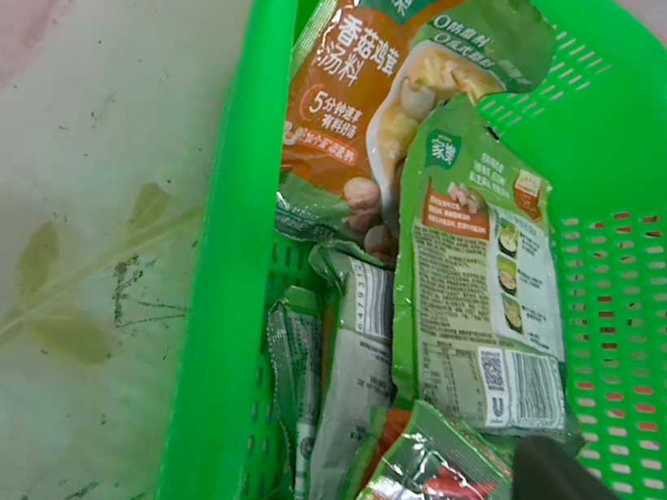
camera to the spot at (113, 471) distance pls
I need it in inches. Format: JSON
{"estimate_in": 7.5}
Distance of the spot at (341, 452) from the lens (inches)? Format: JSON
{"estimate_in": 8.4}
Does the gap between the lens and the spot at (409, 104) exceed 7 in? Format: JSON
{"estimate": true}
